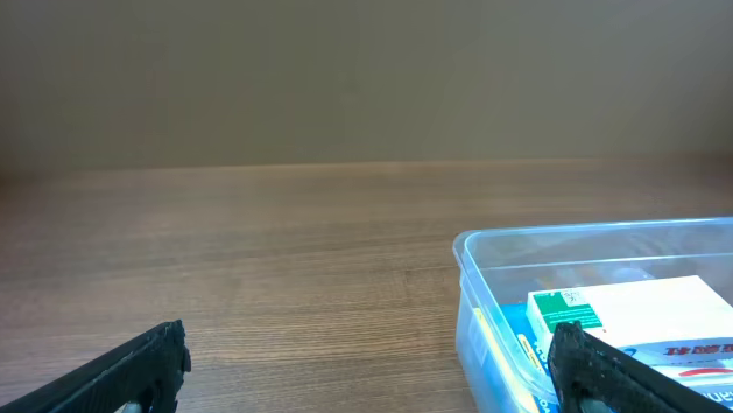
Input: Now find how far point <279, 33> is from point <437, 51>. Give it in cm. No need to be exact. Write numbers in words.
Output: Twenty-three centimetres.
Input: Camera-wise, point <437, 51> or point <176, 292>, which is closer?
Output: Point <176, 292>.
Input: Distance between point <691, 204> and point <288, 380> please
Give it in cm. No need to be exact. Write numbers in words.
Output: Fifty-seven centimetres.
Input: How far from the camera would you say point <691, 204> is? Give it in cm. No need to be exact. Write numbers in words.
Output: Fifty centimetres.
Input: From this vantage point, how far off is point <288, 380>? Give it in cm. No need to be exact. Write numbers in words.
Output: Twenty-eight centimetres.
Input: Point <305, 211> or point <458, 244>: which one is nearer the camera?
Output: Point <458, 244>.
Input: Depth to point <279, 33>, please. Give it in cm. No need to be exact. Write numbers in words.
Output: Fifty-two centimetres.
